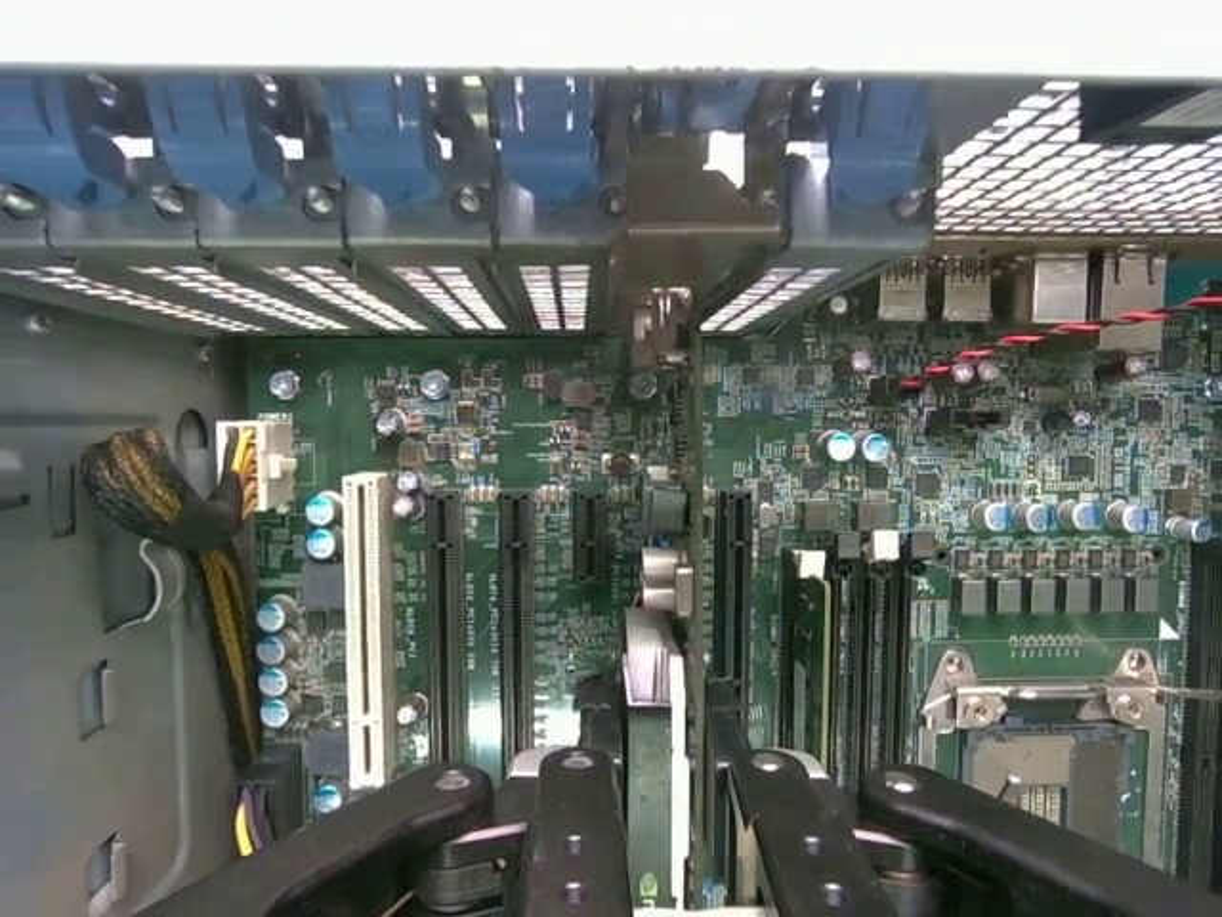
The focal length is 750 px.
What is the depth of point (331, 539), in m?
0.21
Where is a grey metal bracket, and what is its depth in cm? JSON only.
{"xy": [669, 213], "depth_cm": 10.3}
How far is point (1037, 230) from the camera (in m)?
0.17
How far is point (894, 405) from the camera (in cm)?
21.6
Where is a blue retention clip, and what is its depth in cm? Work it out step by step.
Pixel: (545, 136)
Opposite edges: (500, 142), (593, 136)
Size in pixels = √((593 - 500)² + (142 - 136)²) = 93 px
True size ≈ 1.1 cm
Distance from the camera = focal length · true size / size in pixels = 750 · 1.1 / 93 = 8.9 cm
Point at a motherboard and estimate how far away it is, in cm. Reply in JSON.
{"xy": [1070, 411], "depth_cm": 20.9}
